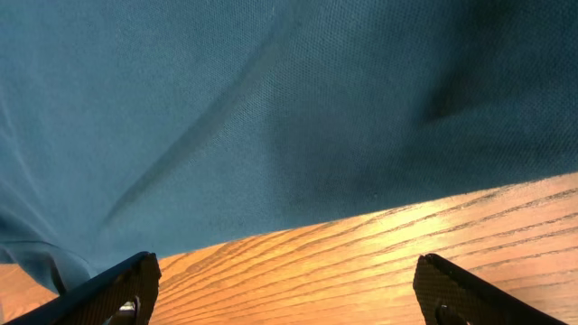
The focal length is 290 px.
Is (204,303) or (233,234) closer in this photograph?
(233,234)

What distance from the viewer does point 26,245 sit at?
33.5 cm

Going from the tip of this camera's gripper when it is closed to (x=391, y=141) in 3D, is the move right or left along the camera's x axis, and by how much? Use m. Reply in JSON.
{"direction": "right", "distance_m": 0.048}

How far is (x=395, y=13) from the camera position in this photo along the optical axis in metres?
0.109

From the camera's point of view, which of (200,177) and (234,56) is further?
(200,177)

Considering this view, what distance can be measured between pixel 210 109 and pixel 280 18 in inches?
2.44

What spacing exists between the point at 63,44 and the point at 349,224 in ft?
0.660

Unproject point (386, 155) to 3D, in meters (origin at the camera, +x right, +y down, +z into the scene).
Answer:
(0.047, -0.003, 0.139)

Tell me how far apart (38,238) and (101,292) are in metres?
0.346

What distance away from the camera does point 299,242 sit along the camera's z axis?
19.3 cm

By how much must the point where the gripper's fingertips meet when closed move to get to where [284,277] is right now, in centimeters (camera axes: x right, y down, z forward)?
(-0.2, 5.2, 12.3)

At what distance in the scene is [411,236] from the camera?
0.526 ft

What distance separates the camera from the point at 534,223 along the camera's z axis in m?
0.133

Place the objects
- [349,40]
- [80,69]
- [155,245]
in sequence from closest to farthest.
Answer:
[349,40] < [80,69] < [155,245]

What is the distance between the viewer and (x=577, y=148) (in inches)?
4.28

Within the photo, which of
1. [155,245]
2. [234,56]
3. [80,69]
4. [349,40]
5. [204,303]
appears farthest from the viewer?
[204,303]

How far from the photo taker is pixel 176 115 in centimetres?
17.2

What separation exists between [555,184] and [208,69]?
0.166 m

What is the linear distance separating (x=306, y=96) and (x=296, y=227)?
0.083m

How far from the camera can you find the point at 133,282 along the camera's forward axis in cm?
7.9

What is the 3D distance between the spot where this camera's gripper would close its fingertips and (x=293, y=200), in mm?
77

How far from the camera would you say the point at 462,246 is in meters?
0.153

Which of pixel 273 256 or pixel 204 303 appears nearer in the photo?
pixel 273 256

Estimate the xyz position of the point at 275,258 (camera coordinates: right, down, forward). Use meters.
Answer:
(-0.008, 0.070, 0.210)

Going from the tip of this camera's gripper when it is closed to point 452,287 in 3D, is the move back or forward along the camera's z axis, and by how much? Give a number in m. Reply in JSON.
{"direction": "back", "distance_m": 0.020}

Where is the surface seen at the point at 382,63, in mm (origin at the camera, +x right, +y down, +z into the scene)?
(39, -40, 120)

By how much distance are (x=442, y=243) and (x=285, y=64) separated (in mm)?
123
